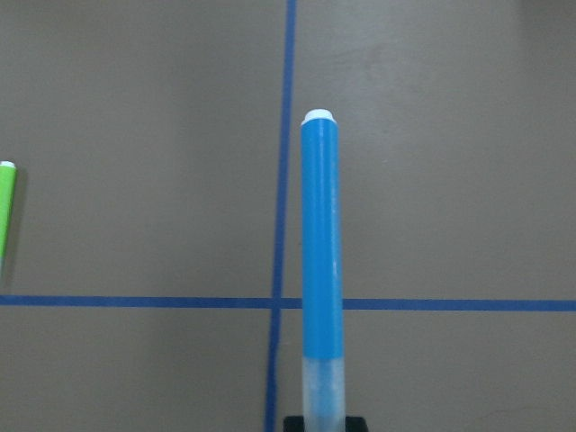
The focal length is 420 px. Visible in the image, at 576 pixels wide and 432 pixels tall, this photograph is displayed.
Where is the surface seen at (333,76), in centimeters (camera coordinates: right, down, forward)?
(4.7, -14.4, 43.0)

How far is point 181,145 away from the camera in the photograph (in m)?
0.426

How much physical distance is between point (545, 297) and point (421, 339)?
123mm

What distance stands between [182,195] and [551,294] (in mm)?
367

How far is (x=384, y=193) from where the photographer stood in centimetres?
41.0

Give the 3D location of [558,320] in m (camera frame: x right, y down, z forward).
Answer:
(0.252, 0.099, 0.385)

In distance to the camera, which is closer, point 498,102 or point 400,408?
point 400,408

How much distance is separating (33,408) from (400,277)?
1.239ft

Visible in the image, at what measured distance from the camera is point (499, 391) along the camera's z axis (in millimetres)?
379

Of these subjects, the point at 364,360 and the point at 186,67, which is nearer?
the point at 364,360

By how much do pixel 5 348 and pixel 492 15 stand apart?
0.600 meters

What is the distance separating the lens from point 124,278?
40.9 centimetres

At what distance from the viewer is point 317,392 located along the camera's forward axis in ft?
0.487

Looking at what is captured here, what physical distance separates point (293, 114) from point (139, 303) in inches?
9.56

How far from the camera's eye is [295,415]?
1.262 ft

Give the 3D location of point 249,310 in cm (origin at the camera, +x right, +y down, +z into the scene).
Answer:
(-3.7, 9.3, 39.9)

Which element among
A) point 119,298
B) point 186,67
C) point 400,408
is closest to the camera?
point 400,408

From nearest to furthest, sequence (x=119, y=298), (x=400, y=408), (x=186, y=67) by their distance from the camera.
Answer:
1. (x=400, y=408)
2. (x=119, y=298)
3. (x=186, y=67)

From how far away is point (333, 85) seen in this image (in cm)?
42.9

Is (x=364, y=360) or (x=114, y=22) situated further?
(x=114, y=22)

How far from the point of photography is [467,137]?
415 millimetres

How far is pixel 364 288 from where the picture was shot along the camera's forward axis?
39.8cm

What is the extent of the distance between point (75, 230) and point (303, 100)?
0.877ft
